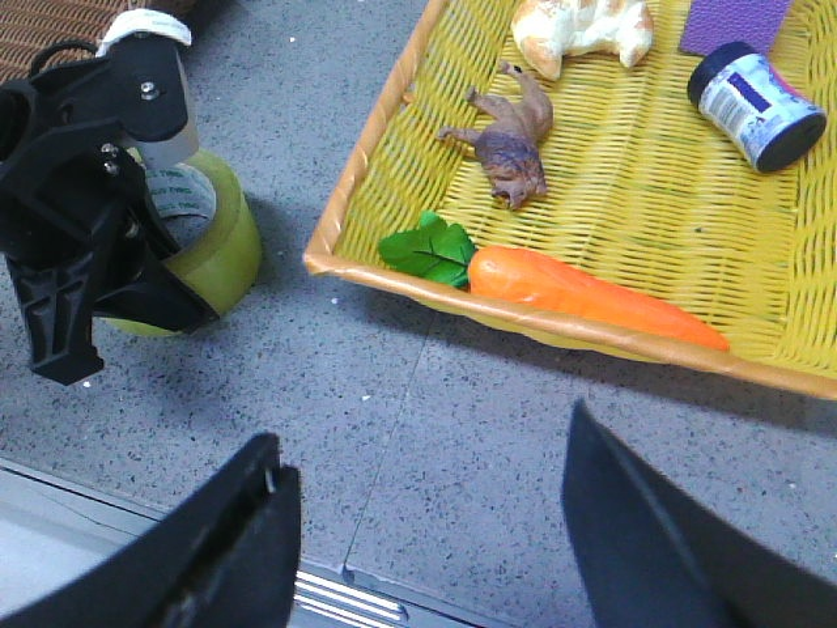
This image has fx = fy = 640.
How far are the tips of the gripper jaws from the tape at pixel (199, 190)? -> The separation between the fingertips and the tape at pixel (199, 190) measures 0.327 meters.
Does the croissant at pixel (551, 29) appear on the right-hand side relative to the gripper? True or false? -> True.
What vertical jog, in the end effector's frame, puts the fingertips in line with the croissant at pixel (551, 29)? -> The gripper's vertical error to the croissant at pixel (551, 29), expressed in its own frame, is 0.088 meters up.
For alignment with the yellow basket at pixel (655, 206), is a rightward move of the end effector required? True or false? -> True.
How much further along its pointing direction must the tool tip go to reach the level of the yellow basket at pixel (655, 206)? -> To be level with the yellow basket at pixel (655, 206), the gripper must still advance 0.304 meters.
